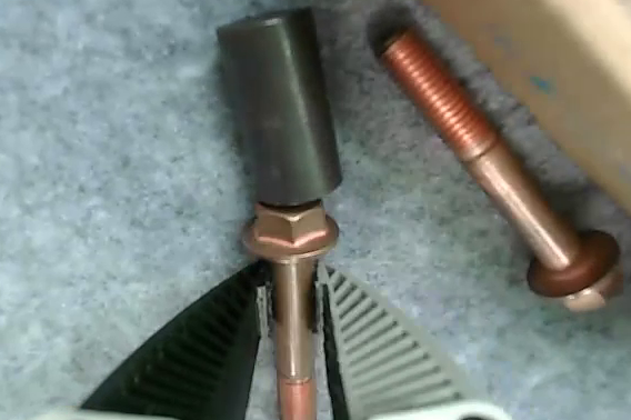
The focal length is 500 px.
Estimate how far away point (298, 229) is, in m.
0.099
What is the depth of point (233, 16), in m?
0.096
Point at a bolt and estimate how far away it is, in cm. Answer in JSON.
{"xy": [577, 270], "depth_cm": 10.8}
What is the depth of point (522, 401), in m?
0.134
